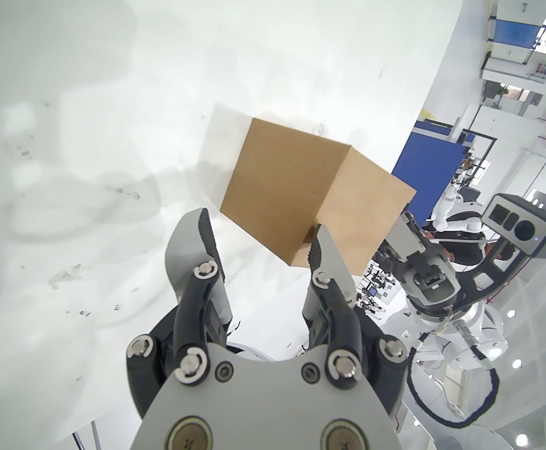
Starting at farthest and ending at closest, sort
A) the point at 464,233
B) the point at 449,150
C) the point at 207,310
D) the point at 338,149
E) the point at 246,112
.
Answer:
the point at 464,233 → the point at 449,150 → the point at 246,112 → the point at 338,149 → the point at 207,310

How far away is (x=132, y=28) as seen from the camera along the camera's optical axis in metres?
0.082

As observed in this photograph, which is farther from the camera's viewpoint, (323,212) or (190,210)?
(190,210)

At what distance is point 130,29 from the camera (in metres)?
0.082

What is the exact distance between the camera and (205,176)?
15.0 cm

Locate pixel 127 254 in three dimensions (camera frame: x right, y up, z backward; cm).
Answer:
(-9.4, -1.6, -13.6)

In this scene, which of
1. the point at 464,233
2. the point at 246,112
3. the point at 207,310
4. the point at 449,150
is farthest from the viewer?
the point at 464,233

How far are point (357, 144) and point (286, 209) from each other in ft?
0.775

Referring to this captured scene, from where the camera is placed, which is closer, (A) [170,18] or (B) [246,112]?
(A) [170,18]

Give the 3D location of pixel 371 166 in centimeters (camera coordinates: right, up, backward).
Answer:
(7.1, 4.3, -13.4)

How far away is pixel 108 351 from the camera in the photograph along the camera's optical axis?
0.532 ft

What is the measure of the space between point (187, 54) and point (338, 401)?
0.160m

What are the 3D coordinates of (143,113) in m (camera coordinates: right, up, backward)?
(-0.064, 0.061, -0.103)

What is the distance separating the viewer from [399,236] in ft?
0.606

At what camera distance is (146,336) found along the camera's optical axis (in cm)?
7.2

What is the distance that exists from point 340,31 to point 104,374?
37.1cm

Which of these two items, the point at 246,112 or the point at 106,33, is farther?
the point at 246,112

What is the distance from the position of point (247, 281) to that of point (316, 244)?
17.9cm

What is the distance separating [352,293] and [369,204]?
0.089 m

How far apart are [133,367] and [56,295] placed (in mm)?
96

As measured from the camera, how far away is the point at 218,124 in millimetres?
136

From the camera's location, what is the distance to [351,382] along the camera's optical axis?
0.054 meters

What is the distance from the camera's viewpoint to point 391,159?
46.2 centimetres
